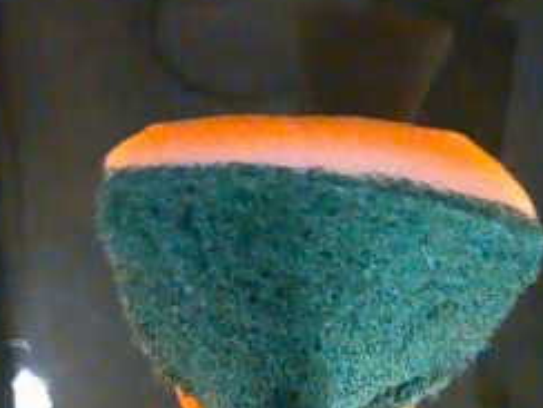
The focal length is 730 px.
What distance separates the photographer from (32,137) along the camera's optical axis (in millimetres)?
200

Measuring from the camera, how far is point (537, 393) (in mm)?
197

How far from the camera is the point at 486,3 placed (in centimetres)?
16.6

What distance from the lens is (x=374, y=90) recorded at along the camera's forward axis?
17.7 centimetres

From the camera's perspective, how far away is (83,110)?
19.5cm

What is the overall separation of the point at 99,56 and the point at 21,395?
0.114 meters

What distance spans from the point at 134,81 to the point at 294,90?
0.138ft

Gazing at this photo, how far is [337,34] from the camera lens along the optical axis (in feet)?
0.572

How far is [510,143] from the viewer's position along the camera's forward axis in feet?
0.577

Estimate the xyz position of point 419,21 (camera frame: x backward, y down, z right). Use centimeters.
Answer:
(-17.0, -4.3, 3.5)

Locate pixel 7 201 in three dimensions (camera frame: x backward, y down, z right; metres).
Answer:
(-0.209, -0.001, -0.075)

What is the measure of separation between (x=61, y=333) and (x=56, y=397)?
0.079ft

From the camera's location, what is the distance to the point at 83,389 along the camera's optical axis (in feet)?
0.746

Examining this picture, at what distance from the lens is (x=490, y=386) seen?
0.200m

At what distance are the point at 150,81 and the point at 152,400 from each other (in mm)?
99

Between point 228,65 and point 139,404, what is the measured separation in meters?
0.111

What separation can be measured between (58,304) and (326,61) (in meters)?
0.109

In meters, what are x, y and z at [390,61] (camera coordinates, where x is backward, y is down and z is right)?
(-0.174, -0.034, 0.029)
